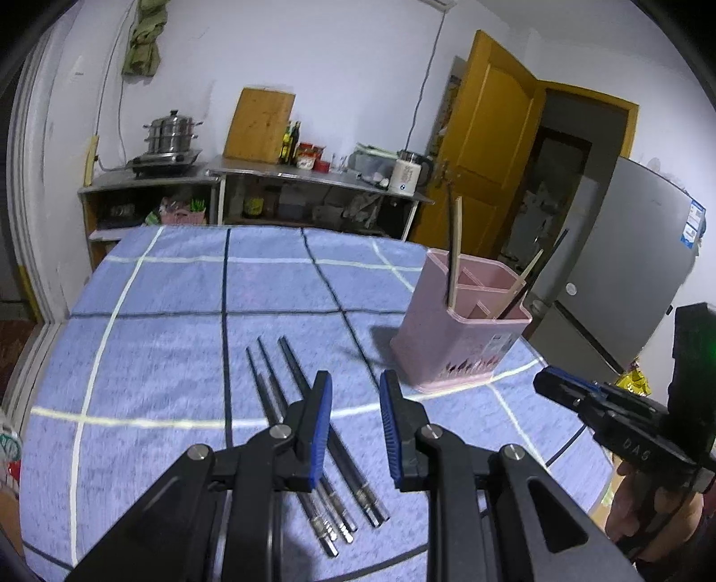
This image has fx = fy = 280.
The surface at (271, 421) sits 23.5 centimeters from the camera.
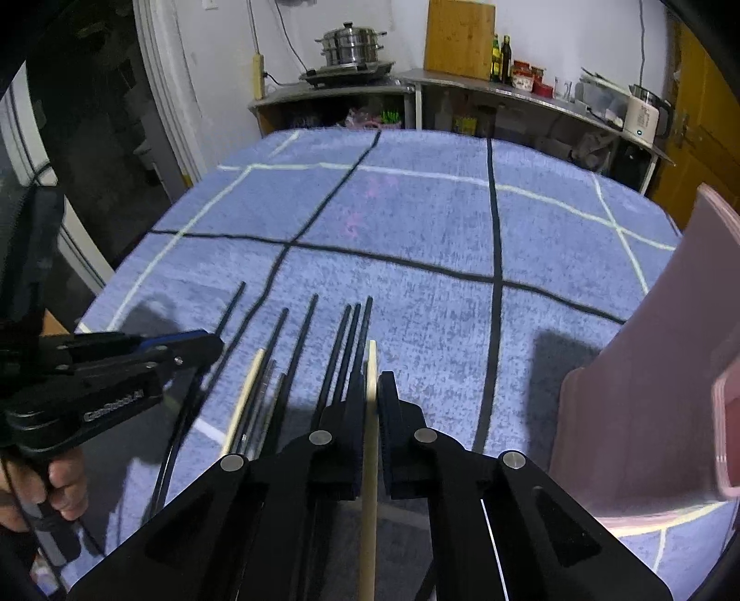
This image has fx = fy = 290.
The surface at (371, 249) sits 21.8 centimeters from the camera.
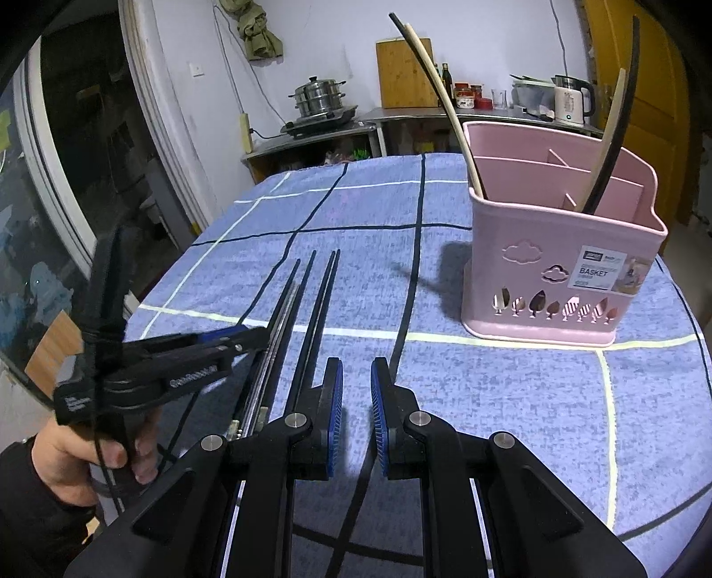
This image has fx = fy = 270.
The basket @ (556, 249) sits 12.5 centimeters from the camera.
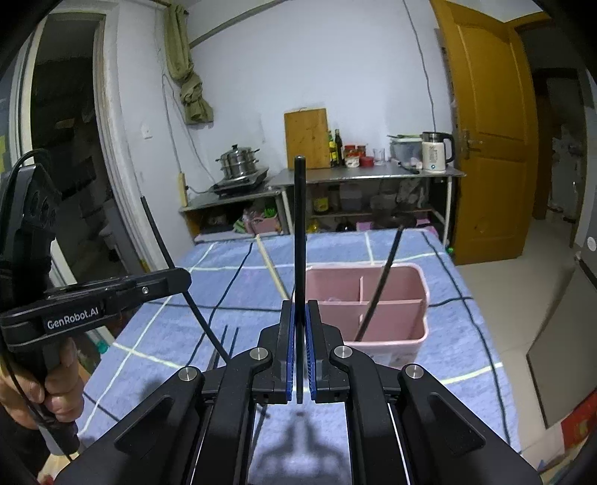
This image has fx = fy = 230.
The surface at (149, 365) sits 33.3 centimeters from the camera.
